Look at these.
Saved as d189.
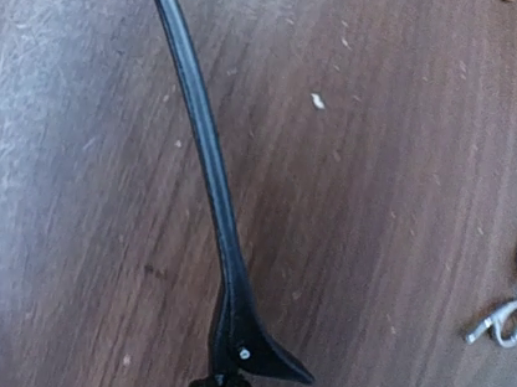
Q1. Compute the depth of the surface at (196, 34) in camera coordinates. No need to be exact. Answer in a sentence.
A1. The depth of the surface at (196, 34) is 12 cm.

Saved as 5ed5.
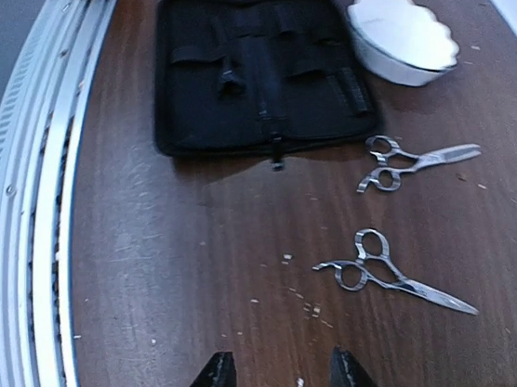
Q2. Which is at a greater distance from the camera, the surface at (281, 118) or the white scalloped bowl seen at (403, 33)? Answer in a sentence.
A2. When the surface at (281, 118) and the white scalloped bowl seen at (403, 33) are compared by camera distance, the farther is the white scalloped bowl seen at (403, 33).

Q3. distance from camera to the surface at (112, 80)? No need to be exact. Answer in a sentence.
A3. From the lens, the surface at (112, 80) is about 30 cm away.

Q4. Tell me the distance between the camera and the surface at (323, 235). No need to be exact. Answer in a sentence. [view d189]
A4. The distance between the lens and the surface at (323, 235) is 14 cm.

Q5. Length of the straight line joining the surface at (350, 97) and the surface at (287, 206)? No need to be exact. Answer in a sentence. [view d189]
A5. As the crow flies, the surface at (350, 97) to the surface at (287, 206) is 4 cm.

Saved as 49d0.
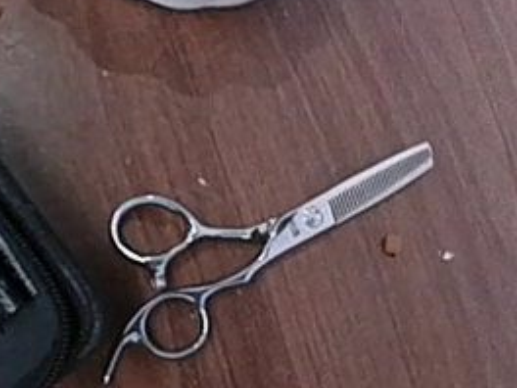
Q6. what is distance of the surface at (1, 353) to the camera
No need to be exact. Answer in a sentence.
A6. The camera's distance to the surface at (1, 353) comes out to 18 cm.

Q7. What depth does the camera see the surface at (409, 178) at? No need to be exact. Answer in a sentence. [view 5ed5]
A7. The distance from the camera to the surface at (409, 178) is 28 cm.

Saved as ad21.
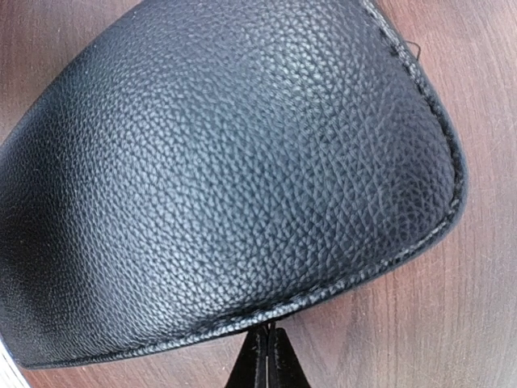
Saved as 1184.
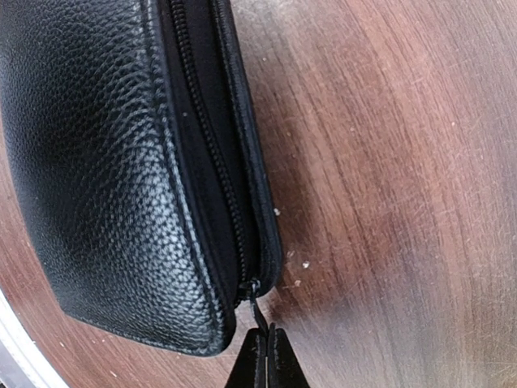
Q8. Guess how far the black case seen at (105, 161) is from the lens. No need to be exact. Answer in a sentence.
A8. The camera's distance to the black case seen at (105, 161) comes out to 6 cm.

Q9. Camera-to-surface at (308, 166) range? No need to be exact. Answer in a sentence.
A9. The camera's distance to the surface at (308, 166) comes out to 8 cm.

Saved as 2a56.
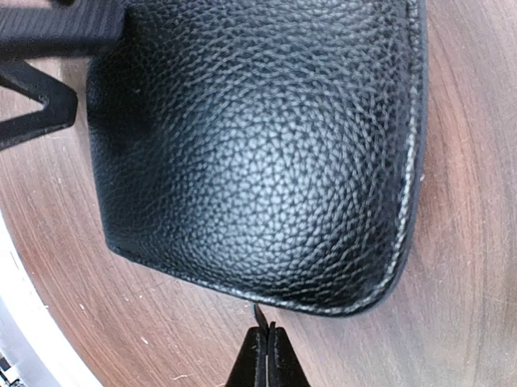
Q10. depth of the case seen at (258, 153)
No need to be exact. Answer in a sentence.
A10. The case seen at (258, 153) lies at roughly 6 cm from the camera.

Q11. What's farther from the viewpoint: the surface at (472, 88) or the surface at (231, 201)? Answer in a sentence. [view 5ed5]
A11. Between the surface at (472, 88) and the surface at (231, 201), the more distant from the lens is the surface at (472, 88).

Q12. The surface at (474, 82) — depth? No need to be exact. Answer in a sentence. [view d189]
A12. The surface at (474, 82) sits 16 cm from the camera.

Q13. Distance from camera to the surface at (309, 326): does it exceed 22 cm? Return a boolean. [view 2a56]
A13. false

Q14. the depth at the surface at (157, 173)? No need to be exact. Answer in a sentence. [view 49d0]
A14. The surface at (157, 173) is at a depth of 24 cm.

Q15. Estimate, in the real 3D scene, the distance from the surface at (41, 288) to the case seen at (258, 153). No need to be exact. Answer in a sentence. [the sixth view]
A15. The distance of the surface at (41, 288) from the case seen at (258, 153) is about 23 cm.

